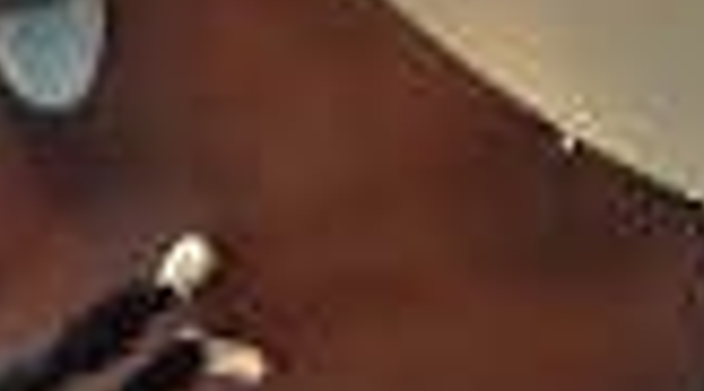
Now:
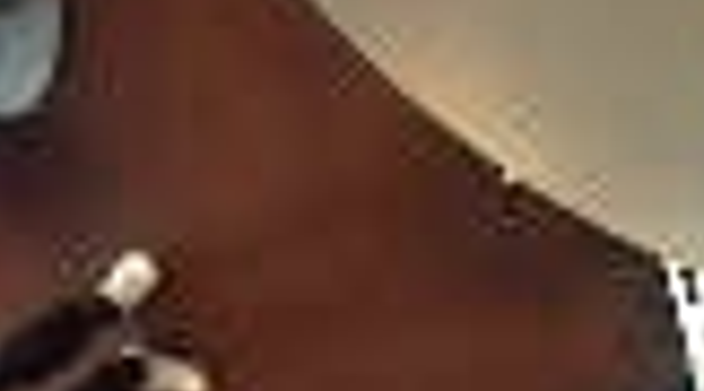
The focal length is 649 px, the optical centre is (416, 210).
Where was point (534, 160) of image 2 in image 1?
[603, 119]
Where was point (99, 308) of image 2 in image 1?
[156, 295]
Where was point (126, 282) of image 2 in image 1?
[182, 266]
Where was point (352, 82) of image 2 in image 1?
[399, 57]
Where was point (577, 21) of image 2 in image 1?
out of view
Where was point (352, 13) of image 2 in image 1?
out of view
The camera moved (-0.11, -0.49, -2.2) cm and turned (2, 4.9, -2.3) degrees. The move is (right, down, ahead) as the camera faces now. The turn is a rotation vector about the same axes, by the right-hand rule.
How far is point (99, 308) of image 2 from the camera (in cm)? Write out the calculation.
Match in image 1: (156, 295)
Lens distortion: too large to triangulate
Depth by eye ≈ 140.2 cm
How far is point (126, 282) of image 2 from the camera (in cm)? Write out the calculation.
Match in image 1: (182, 266)
Lens distortion: too large to triangulate
Depth by eye ≈ 147.2 cm
